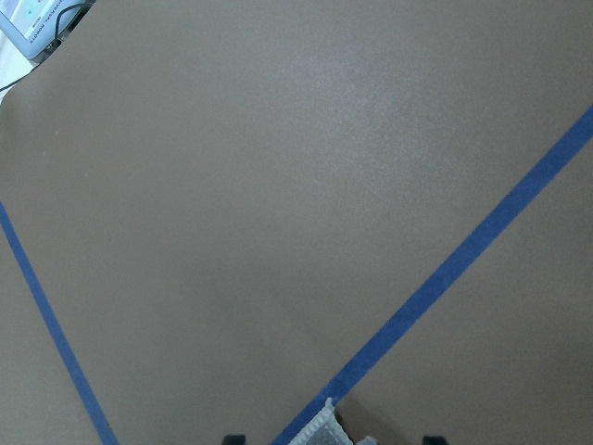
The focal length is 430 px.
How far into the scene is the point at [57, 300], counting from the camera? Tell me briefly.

0.32 m or so.

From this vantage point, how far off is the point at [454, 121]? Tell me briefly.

Close to 0.23 m.

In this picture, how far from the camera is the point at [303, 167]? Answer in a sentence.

The camera is 0.26 m from the point at [303, 167].

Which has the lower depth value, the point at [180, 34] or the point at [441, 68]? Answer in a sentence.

I'd say the point at [441, 68].

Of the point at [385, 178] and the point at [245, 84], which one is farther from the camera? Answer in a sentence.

That would be the point at [245, 84].

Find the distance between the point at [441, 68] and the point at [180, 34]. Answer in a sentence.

It's about 0.21 m.

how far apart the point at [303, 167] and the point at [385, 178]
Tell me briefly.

Just about 0.05 m.

